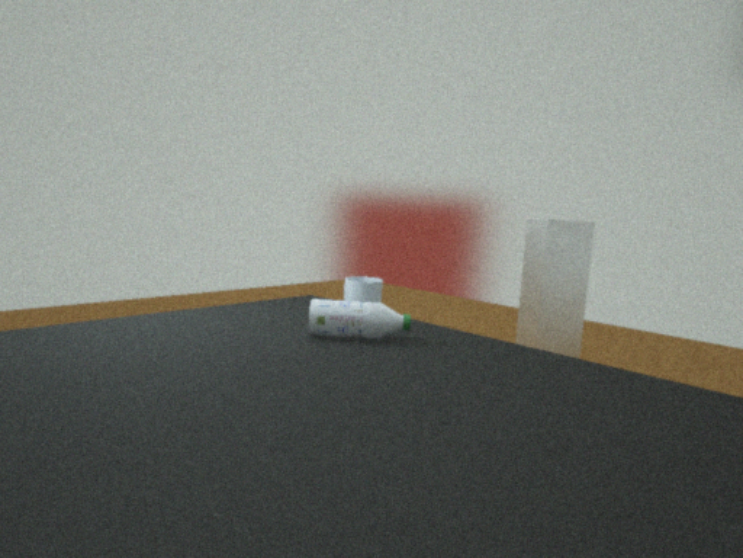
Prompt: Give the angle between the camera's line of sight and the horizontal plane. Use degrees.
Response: 8 degrees

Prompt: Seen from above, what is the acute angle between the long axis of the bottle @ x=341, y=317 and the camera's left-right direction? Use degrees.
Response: 2 degrees

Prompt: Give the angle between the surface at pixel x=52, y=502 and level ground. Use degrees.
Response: 0 degrees

